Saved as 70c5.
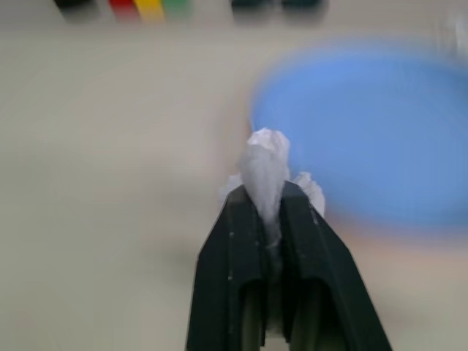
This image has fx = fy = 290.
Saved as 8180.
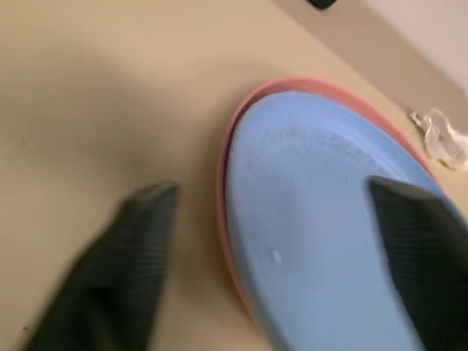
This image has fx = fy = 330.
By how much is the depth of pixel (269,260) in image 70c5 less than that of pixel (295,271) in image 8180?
8.0 cm
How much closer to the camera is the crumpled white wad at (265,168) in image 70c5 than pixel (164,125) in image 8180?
9.5 cm
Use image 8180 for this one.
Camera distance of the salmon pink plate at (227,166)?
14.9 cm
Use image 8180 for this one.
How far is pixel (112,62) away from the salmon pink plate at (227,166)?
8.8 cm
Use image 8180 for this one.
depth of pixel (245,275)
12.7 cm
